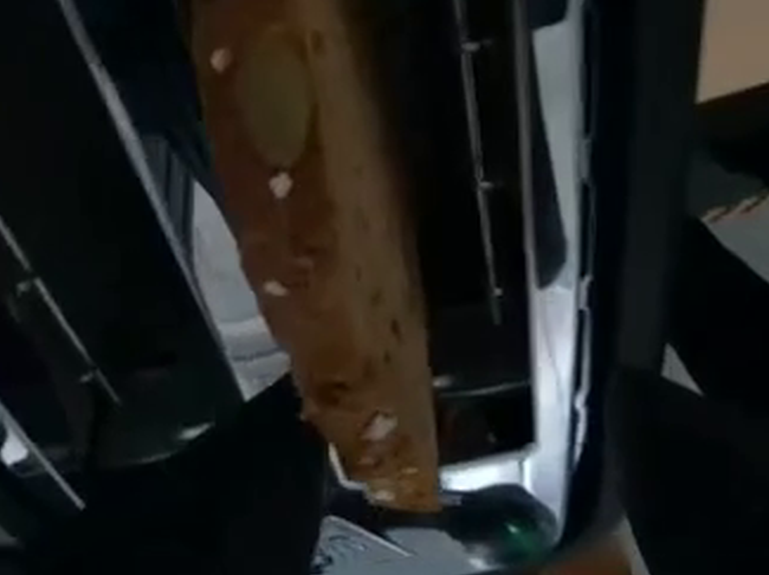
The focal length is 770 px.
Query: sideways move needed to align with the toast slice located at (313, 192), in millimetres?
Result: 19 millimetres to the left, more or less.
